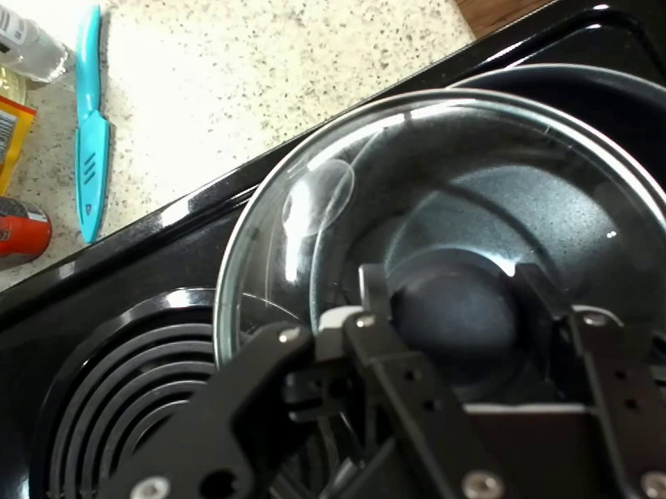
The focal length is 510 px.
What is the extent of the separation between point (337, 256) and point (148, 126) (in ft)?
0.930

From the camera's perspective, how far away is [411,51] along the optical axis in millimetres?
378

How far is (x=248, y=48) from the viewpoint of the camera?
409 millimetres

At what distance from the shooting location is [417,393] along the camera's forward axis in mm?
92

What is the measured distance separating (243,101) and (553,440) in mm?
367

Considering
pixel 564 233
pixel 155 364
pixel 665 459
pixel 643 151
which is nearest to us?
pixel 665 459

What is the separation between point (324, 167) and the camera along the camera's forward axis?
0.204 meters

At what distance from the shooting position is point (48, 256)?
42.3 cm

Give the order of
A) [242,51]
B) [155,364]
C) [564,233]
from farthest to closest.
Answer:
[242,51], [155,364], [564,233]

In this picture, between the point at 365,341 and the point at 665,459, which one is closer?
the point at 665,459

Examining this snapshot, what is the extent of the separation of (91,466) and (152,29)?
335 mm

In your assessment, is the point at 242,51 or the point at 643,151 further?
the point at 242,51

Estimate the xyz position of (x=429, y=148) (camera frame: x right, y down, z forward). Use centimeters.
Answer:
(3.8, -4.0, 19.8)

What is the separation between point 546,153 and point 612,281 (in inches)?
2.13

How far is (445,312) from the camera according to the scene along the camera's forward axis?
16.0 centimetres

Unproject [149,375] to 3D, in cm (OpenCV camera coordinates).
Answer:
(-11.5, 8.0, 32.8)

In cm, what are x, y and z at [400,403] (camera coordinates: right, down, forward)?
(1.2, 2.7, 8.9)

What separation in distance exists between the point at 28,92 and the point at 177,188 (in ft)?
0.544

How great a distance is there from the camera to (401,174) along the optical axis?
200 mm

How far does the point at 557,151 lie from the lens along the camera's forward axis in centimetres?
19.0

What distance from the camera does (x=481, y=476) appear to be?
0.226 feet

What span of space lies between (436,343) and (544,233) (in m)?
0.068

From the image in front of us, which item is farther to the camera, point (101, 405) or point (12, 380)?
point (12, 380)
